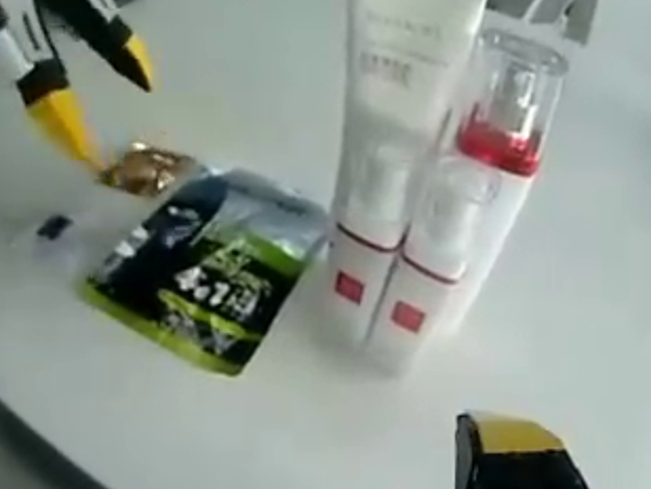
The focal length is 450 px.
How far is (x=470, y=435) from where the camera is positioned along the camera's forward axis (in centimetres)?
10.1

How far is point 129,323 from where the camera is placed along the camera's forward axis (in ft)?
0.769

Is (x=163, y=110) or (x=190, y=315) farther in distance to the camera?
(x=163, y=110)

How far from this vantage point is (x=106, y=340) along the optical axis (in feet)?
0.736

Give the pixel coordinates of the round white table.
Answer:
(649, 336)

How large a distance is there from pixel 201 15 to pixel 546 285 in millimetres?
660

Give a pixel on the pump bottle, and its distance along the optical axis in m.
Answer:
(458, 218), 0.166 m

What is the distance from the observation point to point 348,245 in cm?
19.5

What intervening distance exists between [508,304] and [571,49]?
87.0 centimetres

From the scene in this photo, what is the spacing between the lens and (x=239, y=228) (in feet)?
0.979

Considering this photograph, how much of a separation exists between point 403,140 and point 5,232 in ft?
0.925

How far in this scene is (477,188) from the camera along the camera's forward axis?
0.161 metres

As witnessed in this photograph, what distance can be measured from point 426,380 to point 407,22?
0.180 meters

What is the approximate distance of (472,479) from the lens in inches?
3.46

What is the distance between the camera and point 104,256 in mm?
267

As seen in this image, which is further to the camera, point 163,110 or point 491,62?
point 163,110

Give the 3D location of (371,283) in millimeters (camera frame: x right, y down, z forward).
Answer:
(21, 17, 200)

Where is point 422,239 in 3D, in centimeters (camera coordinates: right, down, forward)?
(3.9, -0.2, 17.6)

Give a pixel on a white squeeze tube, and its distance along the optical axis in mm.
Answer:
(390, 144), 180 mm
